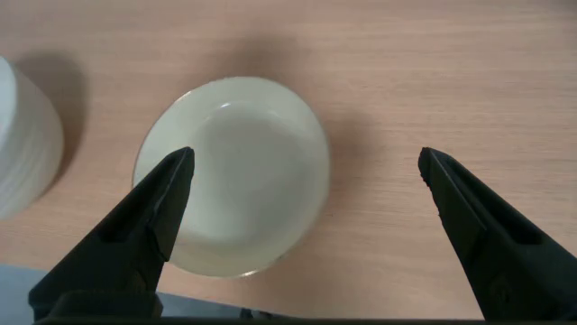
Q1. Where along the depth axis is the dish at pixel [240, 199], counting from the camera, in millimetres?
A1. 231

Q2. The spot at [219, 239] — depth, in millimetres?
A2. 221

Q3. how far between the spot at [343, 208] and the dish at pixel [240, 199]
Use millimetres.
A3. 79

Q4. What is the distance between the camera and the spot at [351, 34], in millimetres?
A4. 275

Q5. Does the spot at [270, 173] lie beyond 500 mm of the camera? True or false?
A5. False

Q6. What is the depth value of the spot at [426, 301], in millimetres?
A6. 188

